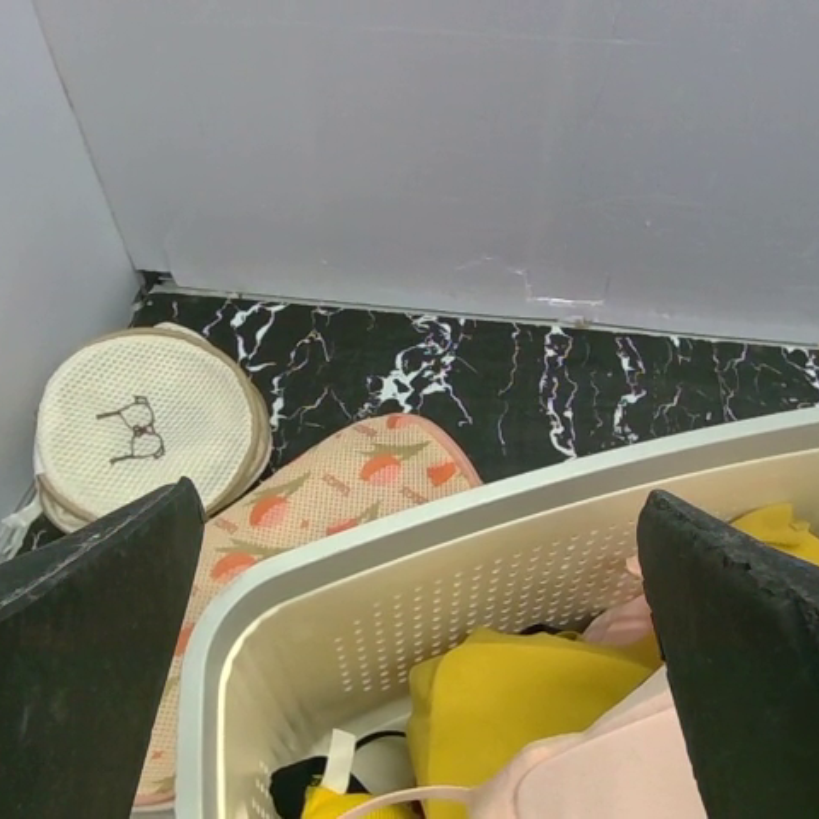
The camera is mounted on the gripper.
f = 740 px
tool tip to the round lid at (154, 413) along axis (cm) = 27.0
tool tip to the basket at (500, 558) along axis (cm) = 9.1
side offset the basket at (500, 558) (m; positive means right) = 0.037
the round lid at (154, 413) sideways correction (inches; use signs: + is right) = -7.9
